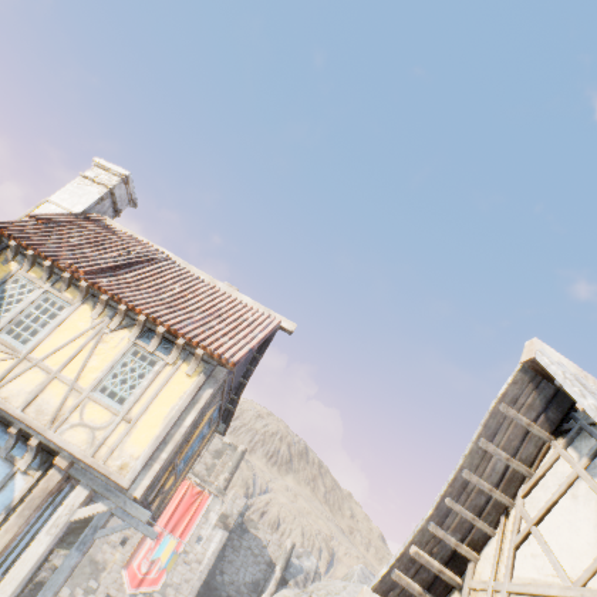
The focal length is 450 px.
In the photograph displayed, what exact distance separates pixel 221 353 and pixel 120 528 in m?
5.01

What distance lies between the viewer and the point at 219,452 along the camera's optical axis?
161ft

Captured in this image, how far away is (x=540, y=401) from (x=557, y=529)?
4.49ft

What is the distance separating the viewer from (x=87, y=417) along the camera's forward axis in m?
9.31

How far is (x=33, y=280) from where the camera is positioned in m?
10.6

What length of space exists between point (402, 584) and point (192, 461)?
315 inches

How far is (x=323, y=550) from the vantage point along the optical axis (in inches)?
3007

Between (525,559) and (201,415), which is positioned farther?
(201,415)

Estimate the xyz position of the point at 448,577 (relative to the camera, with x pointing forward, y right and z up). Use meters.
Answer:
(5.67, 1.81, -3.33)

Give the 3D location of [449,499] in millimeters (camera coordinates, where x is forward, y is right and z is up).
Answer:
(5619, 1827, -2400)

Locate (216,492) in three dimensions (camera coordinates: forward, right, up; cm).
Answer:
(4213, -726, -1716)

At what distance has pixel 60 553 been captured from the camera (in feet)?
124

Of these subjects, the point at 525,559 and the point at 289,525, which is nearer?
the point at 525,559

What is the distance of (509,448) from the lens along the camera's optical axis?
560 centimetres

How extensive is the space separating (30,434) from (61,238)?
5.07 m

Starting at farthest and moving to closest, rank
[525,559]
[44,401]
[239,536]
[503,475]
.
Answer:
[239,536]
[44,401]
[503,475]
[525,559]

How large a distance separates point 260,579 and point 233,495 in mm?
8230

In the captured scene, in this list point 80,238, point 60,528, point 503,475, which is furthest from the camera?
point 80,238

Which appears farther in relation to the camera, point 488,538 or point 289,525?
point 289,525

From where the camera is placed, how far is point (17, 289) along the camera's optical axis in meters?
10.5

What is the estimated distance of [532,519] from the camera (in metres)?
5.18

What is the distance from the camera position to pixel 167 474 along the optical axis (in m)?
10.1

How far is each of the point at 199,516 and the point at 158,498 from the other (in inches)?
1332
